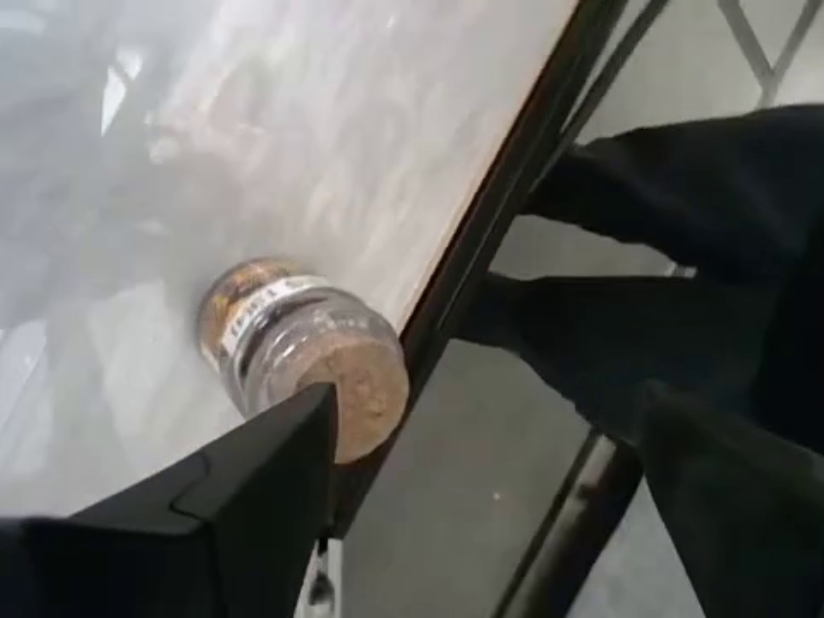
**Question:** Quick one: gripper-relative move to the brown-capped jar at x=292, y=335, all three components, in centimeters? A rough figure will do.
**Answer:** left 5 centimeters, up 0 centimeters, forward 3 centimeters

